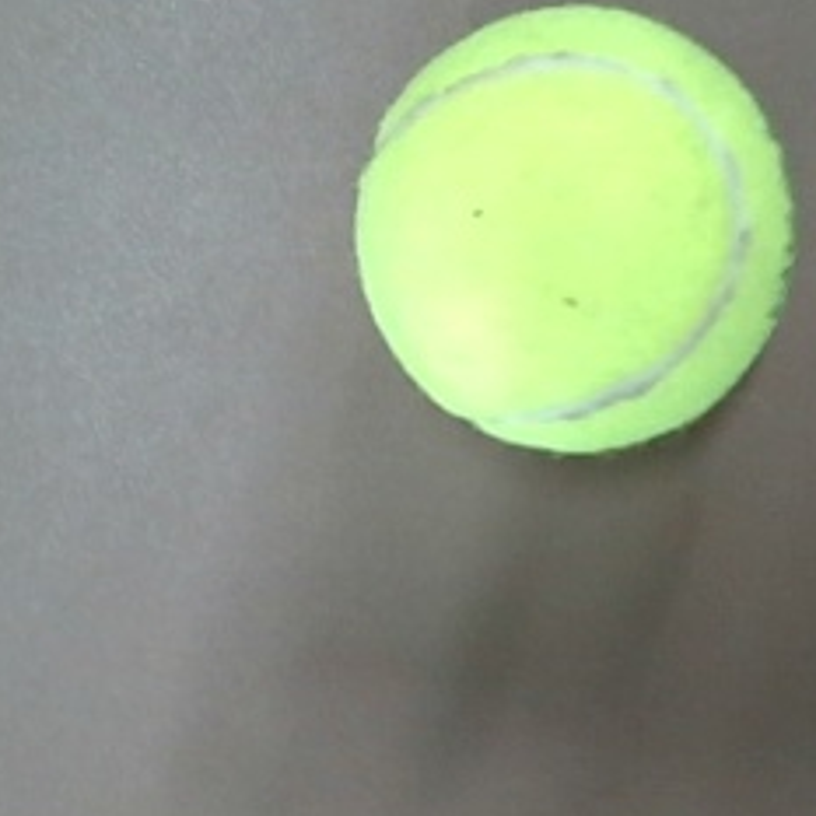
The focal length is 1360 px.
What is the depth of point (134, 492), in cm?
23.9
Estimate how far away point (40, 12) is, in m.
0.23
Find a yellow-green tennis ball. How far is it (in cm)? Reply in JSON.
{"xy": [572, 187], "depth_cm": 18.6}
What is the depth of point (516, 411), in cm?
20.0
